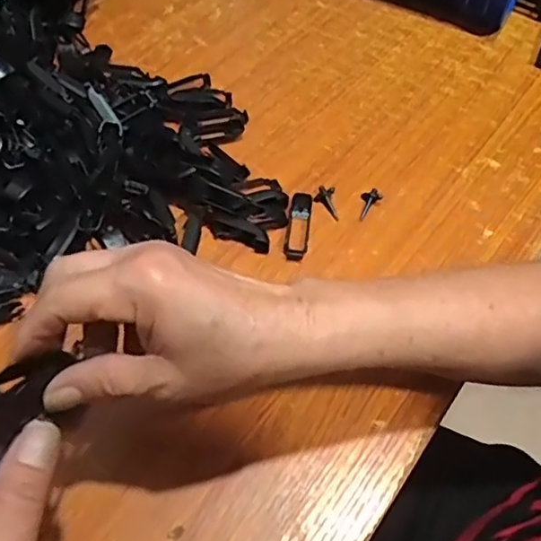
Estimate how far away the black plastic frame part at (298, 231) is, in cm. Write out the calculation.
Edges: (303, 192), (293, 261)
Actual size ≈ 5.3 cm
Apparent size = √((303 − 293)² + (261 − 192)²) = 70 px
Focal length ≈ 580 px
Distance = focal length × actual size ÷ apparent size = 580 × 5.3 ÷ 70 = 43.9 cm
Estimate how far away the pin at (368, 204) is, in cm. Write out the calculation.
Edges: (382, 194), (359, 219)
Actual size ≈ 2.7 cm
Apparent size = √((382 − 359)² + (219 − 194)²) = 34 px
Distance = focal length × actual size ÷ apparent size = 580 × 2.7 ÷ 34 = 46.1 cm
